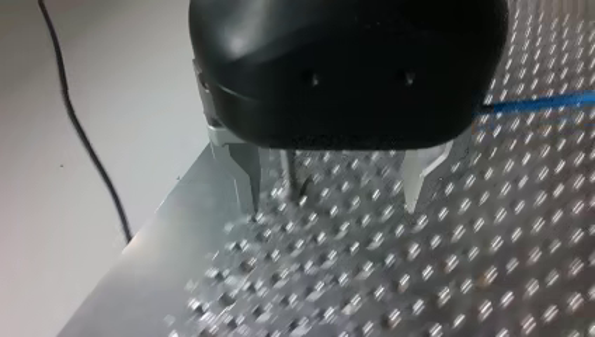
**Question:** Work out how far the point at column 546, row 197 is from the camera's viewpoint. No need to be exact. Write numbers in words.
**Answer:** twenty-five centimetres

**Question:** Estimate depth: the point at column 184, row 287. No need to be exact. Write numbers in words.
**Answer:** twenty-three centimetres

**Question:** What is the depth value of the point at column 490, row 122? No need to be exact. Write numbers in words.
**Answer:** twenty-nine centimetres

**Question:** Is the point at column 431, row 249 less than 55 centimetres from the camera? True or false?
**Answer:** true

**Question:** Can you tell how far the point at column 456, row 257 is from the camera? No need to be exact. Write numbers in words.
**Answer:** twenty-three centimetres

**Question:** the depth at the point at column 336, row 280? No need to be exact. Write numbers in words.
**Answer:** twenty-two centimetres

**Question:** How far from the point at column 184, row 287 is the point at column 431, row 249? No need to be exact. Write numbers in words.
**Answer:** thirteen centimetres

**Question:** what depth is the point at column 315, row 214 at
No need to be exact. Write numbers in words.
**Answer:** twenty-five centimetres

